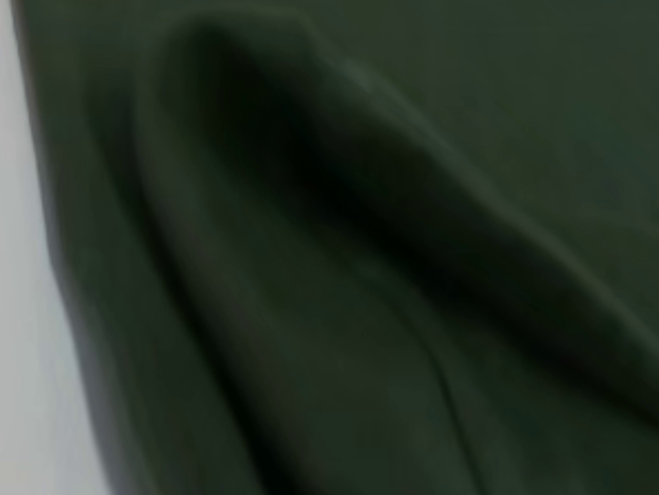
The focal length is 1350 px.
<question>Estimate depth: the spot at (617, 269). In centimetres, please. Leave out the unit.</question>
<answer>31.5</answer>
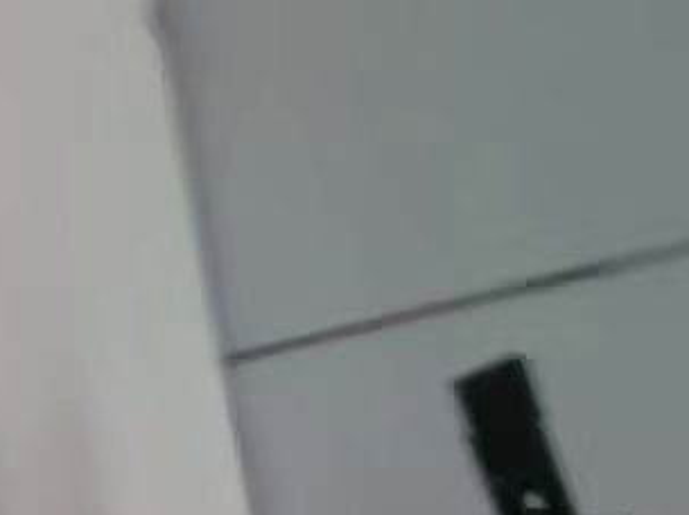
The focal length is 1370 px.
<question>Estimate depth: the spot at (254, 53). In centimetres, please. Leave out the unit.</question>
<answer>70.6</answer>
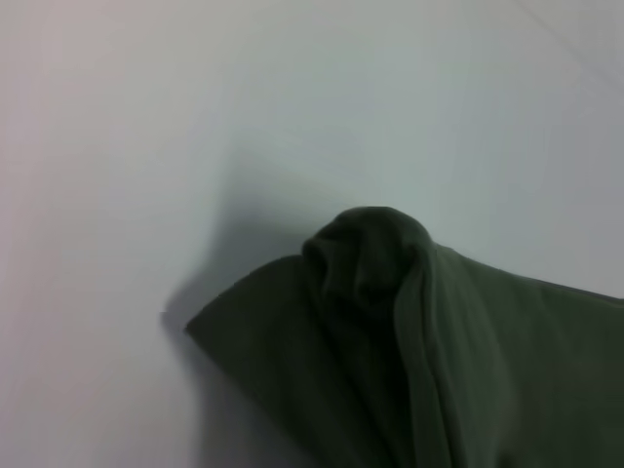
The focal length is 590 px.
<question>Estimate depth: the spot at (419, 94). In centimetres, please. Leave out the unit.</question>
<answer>33.4</answer>
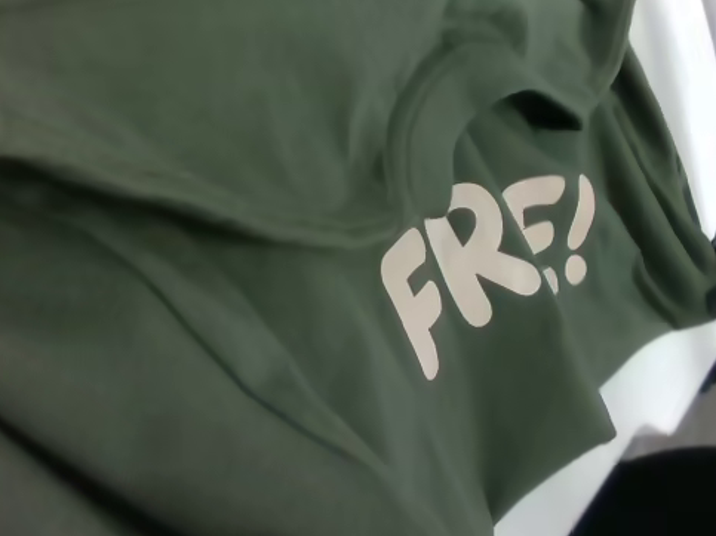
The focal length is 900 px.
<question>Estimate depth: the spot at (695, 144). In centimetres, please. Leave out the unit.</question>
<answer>68.5</answer>
